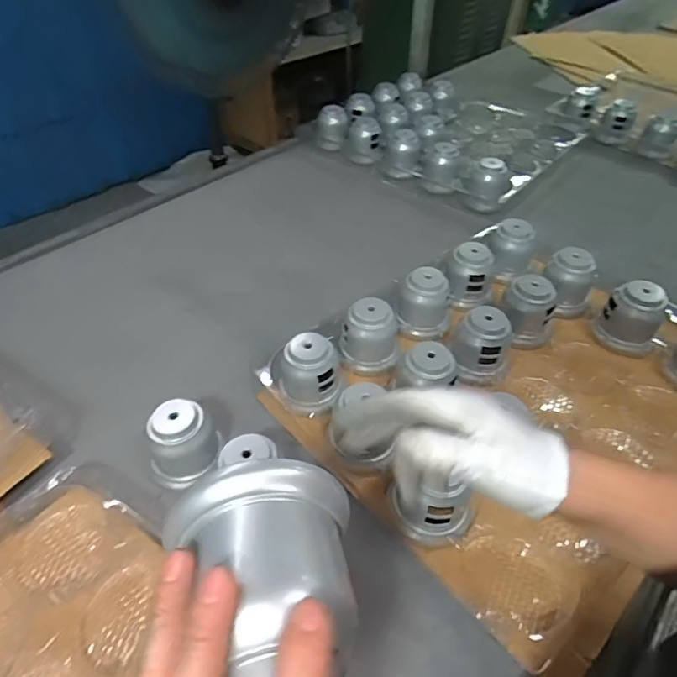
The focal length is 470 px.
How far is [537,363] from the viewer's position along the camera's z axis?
67.9 centimetres

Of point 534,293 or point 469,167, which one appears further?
point 469,167

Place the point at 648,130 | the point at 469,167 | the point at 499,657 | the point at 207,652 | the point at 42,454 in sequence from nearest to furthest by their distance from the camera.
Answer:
the point at 207,652, the point at 499,657, the point at 42,454, the point at 469,167, the point at 648,130

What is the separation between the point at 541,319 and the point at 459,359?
14.2 cm

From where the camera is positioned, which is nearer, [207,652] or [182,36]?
[207,652]

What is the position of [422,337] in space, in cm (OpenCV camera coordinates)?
(12.7, -0.2, 71.4)

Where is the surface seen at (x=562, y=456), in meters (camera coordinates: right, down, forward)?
(0.133, 0.070, 0.281)

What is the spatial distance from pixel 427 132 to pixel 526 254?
0.519 meters

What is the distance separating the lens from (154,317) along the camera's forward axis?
32.04 inches

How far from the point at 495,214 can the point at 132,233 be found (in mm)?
729

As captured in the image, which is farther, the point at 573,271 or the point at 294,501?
the point at 573,271

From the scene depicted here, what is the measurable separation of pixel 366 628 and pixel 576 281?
0.574m

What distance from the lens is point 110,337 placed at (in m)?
0.789

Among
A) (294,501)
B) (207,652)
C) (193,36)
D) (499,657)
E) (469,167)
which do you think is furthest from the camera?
(193,36)

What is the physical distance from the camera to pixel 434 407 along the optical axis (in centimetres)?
29.0

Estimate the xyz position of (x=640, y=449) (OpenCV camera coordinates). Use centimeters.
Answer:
(37.8, 13.9, 59.3)

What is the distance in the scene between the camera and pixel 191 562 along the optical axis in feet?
0.633

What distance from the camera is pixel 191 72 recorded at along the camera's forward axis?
3.996ft

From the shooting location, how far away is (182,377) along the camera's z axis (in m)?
0.779

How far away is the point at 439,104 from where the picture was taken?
135.6 centimetres

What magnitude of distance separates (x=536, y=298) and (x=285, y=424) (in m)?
0.393

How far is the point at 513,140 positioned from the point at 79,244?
1.071 meters

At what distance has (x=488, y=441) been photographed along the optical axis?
0.276m
